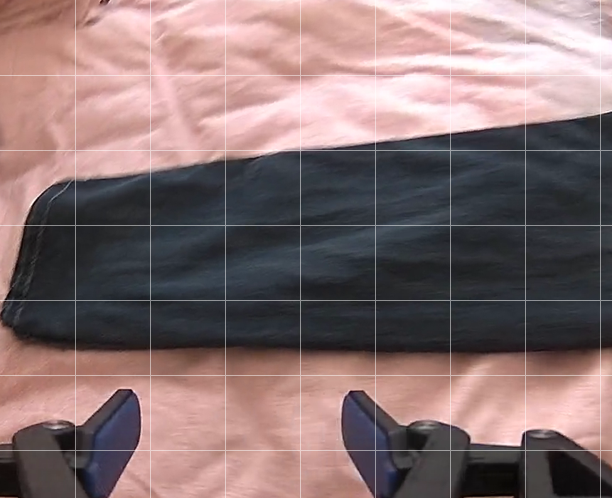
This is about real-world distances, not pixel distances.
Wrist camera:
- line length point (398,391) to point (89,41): 56.6 centimeters
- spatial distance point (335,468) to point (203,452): 9.1 centimeters
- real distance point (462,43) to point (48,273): 51.9 centimeters
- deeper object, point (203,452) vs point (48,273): point (48,273)
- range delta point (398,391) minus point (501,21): -24.9 centimeters
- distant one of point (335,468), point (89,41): point (89,41)
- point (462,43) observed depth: 58.9 centimeters
